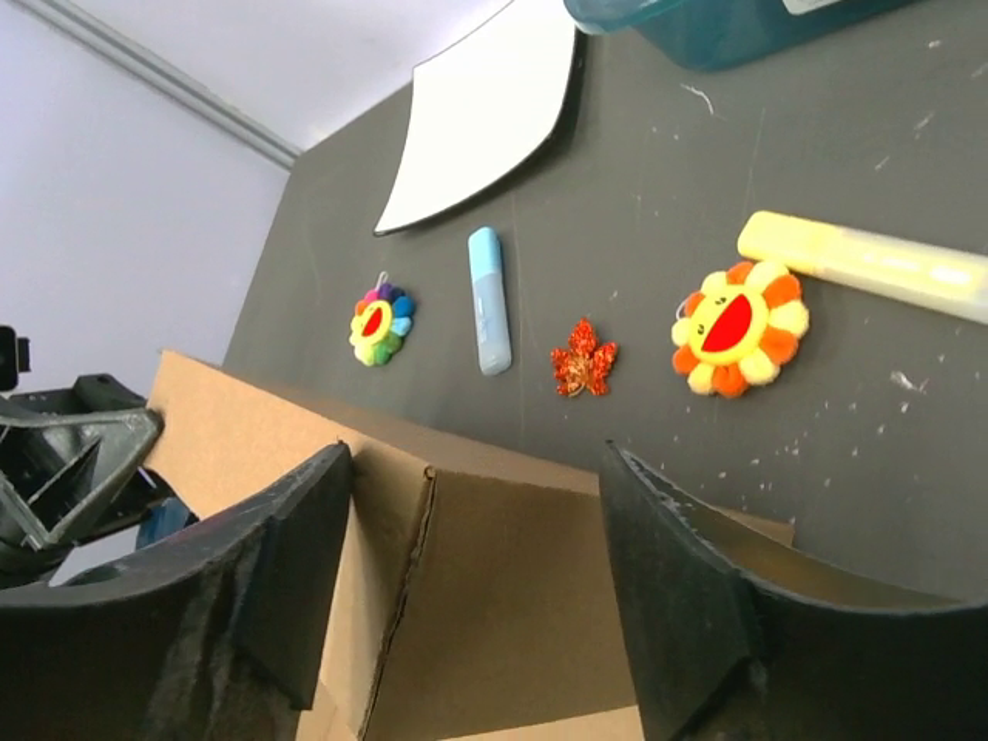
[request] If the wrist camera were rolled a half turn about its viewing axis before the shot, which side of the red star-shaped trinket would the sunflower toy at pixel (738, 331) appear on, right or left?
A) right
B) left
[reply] B
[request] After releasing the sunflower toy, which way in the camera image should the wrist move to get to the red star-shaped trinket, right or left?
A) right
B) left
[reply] B
